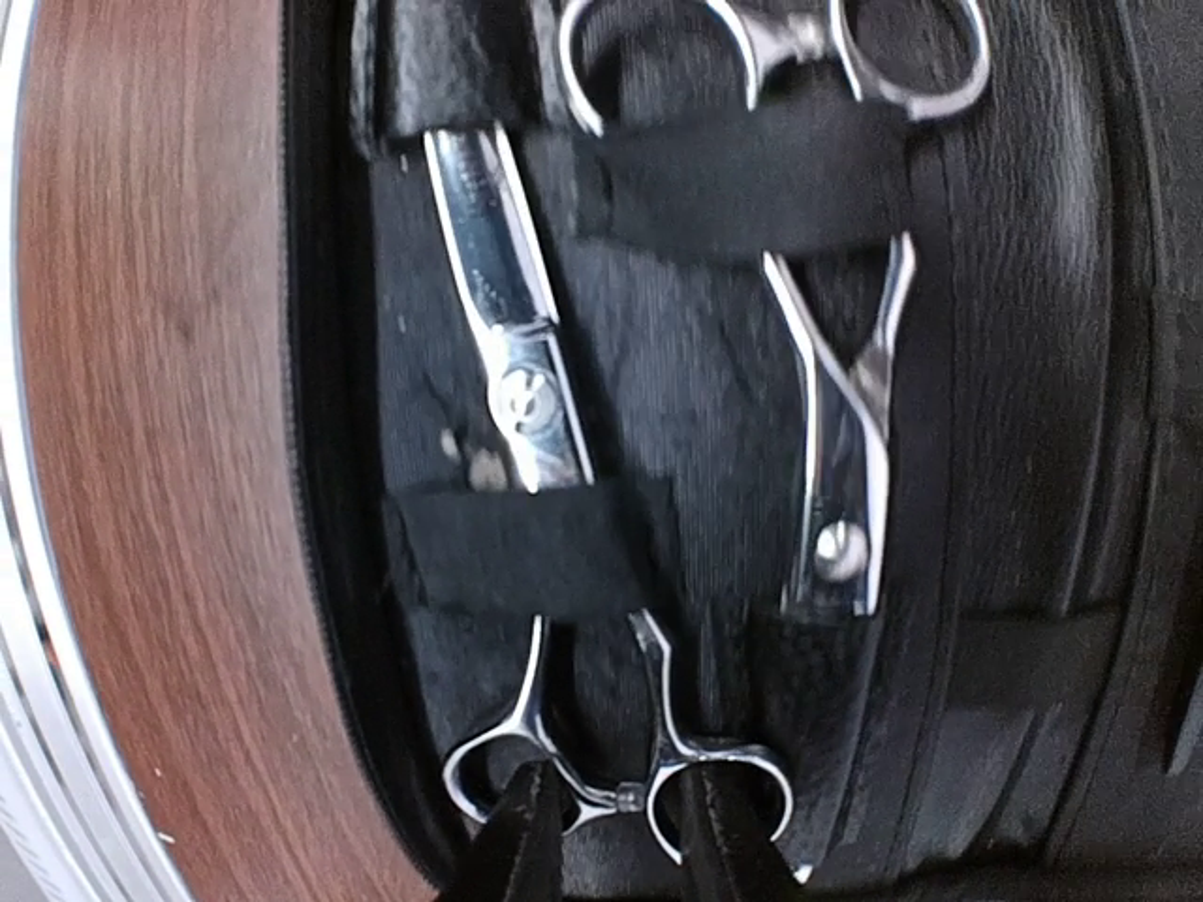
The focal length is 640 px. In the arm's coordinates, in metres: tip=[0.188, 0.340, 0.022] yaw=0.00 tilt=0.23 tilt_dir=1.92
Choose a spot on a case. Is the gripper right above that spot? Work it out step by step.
Case: at (715, 376)
Spot straight below the gripper: (622, 779)
Error right in the picture ~ 0.013 m
Error up in the picture ~ 0.064 m
Picture right, in the arm's axes = (cos(yaw), sin(yaw)) = (cos(0.00), sin(0.00)) = (1.000, 0.000)
Picture up, in the arm's axes = (-sin(yaw), cos(yaw)) = (0.000, 1.000)
Move = error right * picture right + error up * picture up = 0.013 * (1.000, 0.000) + 0.064 * (0.000, 1.000) = (0.013, 0.064) m
New position = tip + move = (0.188, 0.340) + (0.013, 0.064) = (0.201, 0.404) m
Length of the move = sqrt(0.013**2 + 0.064**2) = 0.065 m
Lined up (within 0.02 m)? 0.065 >= 0.02, so no
